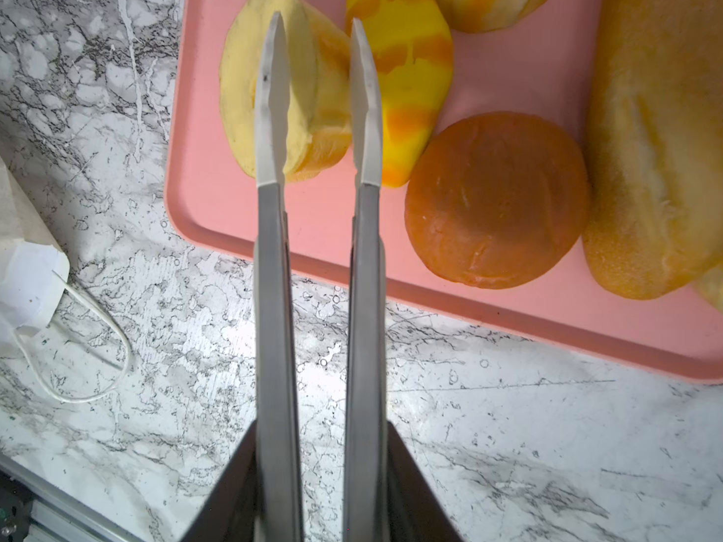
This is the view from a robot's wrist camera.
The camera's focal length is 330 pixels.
(1) Where would the brown bun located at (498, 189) land, bottom or top, once the image is given a quarter-turn clockwise?
Solution: bottom
(2) From the camera's view, if the gripper moved a little leftward, would the space between it and the brown bun get smaller or larger?
Solution: larger
